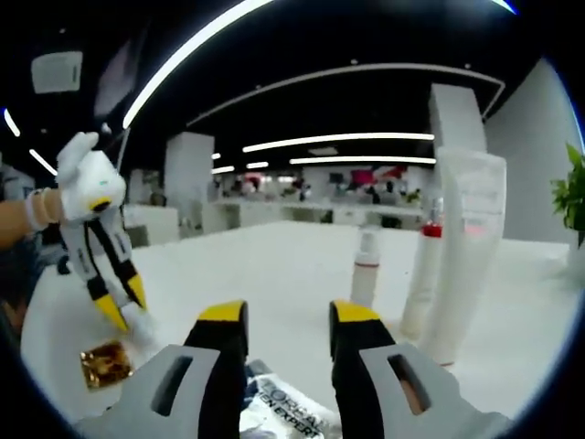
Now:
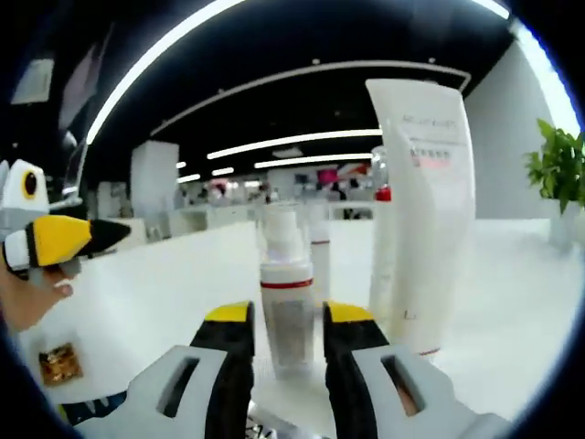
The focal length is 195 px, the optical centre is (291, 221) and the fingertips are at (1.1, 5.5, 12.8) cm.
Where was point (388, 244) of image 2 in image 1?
[429, 274]
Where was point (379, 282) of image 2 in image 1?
[417, 302]
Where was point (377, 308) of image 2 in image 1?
[410, 322]
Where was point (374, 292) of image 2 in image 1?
[410, 309]
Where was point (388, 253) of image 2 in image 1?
[427, 280]
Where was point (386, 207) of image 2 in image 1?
[431, 241]
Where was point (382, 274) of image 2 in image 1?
[420, 297]
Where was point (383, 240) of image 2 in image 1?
[424, 268]
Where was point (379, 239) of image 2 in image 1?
[421, 266]
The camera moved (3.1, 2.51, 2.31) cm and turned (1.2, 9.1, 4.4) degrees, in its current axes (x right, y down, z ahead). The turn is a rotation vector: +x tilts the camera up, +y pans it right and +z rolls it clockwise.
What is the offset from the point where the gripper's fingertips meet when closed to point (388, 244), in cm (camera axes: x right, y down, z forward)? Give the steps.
In image 1: (429, 274)
Lens distortion: too large to triangulate
Estimated depth: about 14.9 cm
Right of the camera: about 8.1 cm
Down from the camera: about 2.0 cm
From the fingertips = (right, down, depth) - fingertips = (8.1, 2.0, 14.9) - (1.1, 5.5, 12.8) = (7.0, -3.5, 2.1) cm
Between the fingers? no
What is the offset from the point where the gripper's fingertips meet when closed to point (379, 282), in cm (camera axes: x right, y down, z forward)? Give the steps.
In image 1: (417, 302)
Lens distortion: too large to triangulate
Estimated depth: about 15.7 cm
Right of the camera: about 8.0 cm
Down from the camera: about 5.5 cm
From the fingertips = (right, down, depth) - fingertips = (8.0, 5.5, 15.7) - (1.1, 5.5, 12.8) = (6.9, 0.0, 2.9) cm
Between the fingers? no
